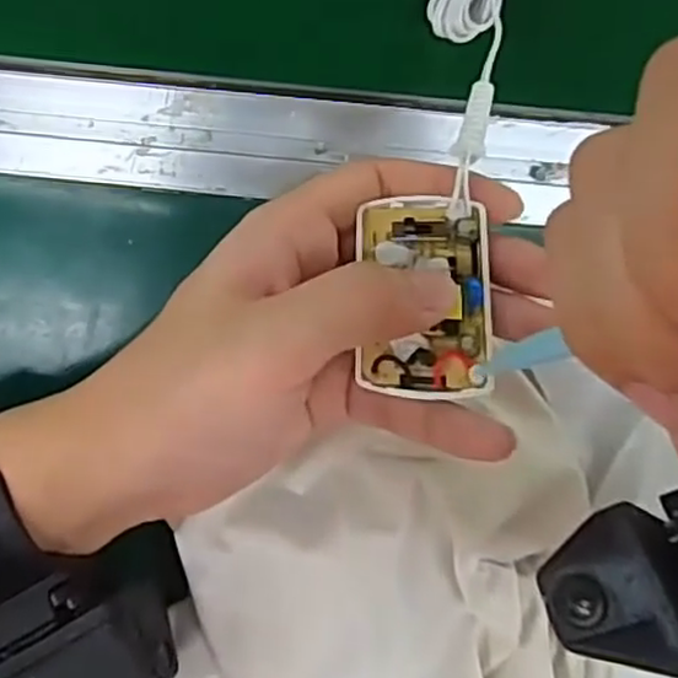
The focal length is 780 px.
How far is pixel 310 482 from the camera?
11.45 inches

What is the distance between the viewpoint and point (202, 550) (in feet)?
0.912

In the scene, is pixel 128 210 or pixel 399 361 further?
pixel 128 210

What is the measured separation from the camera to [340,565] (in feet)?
0.906

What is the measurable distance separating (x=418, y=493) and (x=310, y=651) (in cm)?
6.0

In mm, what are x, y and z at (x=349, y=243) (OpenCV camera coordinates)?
(3, -31, 251)

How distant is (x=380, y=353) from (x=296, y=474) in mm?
67

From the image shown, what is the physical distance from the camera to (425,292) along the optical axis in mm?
222

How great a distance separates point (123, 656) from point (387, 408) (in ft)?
0.344

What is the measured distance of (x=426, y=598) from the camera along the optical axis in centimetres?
29.0

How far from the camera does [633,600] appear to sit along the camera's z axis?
197mm

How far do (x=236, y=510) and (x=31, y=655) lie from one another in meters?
0.076

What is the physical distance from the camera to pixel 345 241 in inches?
9.90

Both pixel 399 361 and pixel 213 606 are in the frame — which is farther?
pixel 213 606

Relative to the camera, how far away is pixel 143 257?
292 millimetres

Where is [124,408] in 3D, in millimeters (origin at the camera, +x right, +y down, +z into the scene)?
(-60, 19, 218)

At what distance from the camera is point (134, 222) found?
0.942 ft

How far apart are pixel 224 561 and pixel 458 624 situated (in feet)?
0.256

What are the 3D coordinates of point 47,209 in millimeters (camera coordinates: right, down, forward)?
(-113, -49, 287)

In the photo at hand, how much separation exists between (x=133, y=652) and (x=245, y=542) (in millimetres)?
51
